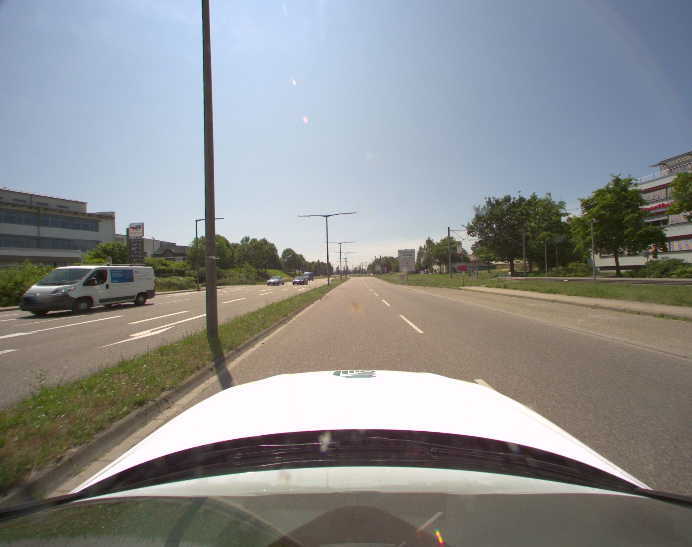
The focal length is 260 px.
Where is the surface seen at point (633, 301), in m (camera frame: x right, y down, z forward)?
(10.65, 1.09, 9.75)

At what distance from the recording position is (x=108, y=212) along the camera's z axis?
5193cm

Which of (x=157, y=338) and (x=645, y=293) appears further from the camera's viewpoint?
(x=645, y=293)

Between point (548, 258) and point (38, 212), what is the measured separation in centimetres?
8687

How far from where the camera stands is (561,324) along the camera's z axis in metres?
7.48

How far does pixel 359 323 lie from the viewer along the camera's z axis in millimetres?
8054

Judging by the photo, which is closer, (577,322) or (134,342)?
(134,342)

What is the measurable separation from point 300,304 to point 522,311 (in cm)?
907

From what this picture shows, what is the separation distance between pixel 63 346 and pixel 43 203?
67.3 metres

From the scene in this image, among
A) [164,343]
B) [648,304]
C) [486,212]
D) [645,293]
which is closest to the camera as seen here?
[164,343]

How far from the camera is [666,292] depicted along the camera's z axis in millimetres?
10920

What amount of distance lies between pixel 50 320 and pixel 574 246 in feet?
163

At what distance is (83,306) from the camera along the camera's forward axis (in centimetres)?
1136

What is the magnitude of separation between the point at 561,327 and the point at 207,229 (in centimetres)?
929

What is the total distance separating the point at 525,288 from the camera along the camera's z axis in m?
16.3

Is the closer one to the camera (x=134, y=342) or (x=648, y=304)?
(x=134, y=342)

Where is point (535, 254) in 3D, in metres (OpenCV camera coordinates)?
(32.01, -2.95, 44.75)

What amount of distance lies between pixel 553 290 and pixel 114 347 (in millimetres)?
18127

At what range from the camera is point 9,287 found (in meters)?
15.7

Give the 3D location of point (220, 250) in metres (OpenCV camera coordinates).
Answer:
(-30.02, -4.82, 59.48)

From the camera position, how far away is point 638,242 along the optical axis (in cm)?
2519

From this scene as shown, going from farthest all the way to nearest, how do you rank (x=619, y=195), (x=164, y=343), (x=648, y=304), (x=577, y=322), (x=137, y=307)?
(x=619, y=195) → (x=137, y=307) → (x=648, y=304) → (x=577, y=322) → (x=164, y=343)

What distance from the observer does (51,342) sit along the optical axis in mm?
6250
